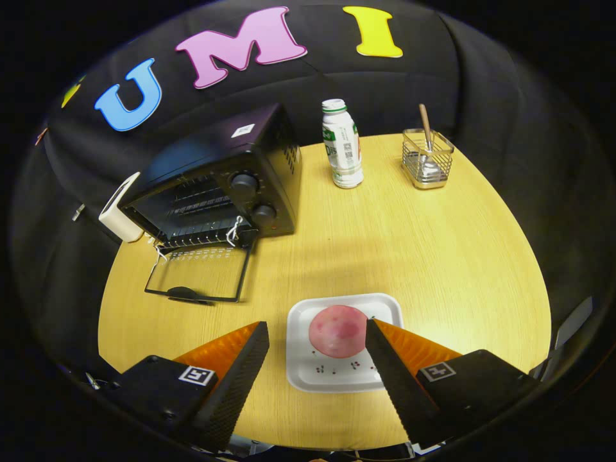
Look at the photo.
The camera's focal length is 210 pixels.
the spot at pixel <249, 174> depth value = 9.8 in
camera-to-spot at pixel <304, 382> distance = 8.1 in
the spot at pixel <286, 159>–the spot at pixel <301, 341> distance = 12.7 in
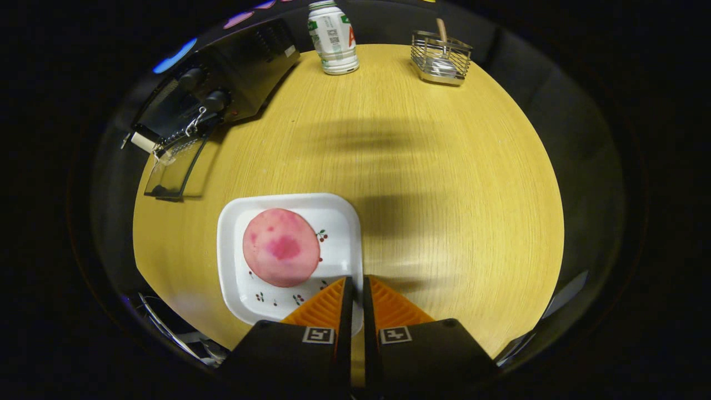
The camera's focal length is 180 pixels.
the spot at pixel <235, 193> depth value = 7.5 in
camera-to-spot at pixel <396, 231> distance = 6.2 in
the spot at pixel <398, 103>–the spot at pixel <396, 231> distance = 7.2 in
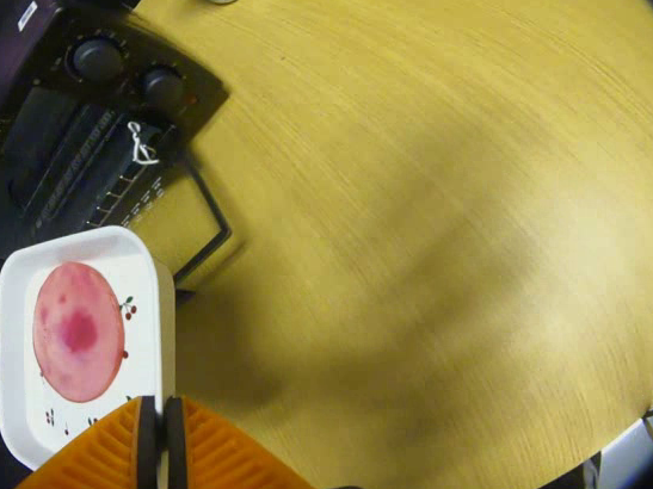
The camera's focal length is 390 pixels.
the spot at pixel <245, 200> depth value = 13.0 in
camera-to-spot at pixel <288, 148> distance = 12.5 in
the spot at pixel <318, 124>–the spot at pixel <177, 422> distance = 10.6 in
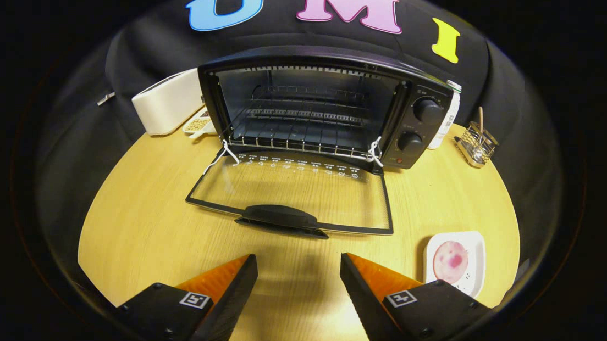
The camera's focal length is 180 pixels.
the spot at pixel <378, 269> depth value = 3.9 in
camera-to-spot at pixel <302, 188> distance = 10.5 in
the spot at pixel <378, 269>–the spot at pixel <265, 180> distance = 8.7 in
